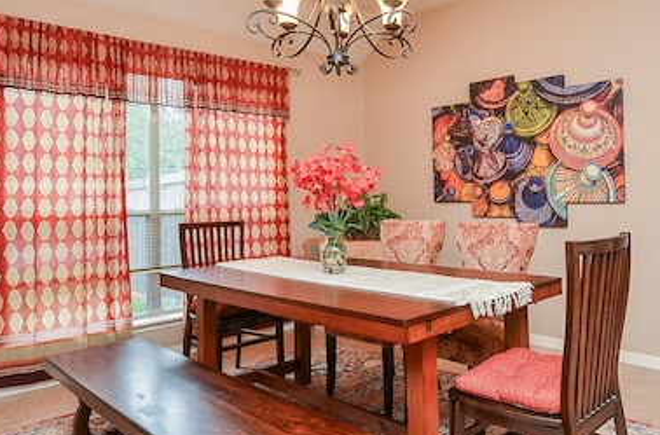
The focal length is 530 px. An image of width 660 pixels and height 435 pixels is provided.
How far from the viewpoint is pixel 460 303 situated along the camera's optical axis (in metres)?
1.83

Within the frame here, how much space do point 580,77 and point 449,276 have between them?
2160 millimetres

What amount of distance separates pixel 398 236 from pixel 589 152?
1.54 metres

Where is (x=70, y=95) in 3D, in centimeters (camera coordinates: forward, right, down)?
(373, -167, -80)

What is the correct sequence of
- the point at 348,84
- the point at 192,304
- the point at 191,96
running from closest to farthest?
1. the point at 192,304
2. the point at 191,96
3. the point at 348,84

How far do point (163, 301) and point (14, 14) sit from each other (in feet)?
7.02

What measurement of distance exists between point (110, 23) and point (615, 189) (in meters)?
3.69

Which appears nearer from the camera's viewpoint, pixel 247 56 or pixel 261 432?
pixel 261 432

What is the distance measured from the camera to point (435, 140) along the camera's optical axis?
463 cm

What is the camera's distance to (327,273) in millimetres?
2718

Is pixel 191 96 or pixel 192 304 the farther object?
pixel 191 96

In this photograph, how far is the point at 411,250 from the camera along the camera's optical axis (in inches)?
130

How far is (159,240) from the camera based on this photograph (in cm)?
421

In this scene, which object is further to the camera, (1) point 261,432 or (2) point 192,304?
(2) point 192,304

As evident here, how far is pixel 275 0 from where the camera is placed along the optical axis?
8.20 ft

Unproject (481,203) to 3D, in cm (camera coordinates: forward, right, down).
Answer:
(426, 126, -11)

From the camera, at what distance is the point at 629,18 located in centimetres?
339

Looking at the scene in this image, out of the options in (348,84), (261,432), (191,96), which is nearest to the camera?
(261,432)

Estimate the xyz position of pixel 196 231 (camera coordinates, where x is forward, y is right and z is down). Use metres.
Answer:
(3.71, -0.88, 0.10)

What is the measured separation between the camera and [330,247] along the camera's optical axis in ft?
8.84

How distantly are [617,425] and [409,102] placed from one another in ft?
12.0

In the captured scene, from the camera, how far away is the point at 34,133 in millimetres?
3606

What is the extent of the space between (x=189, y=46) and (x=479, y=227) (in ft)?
8.94
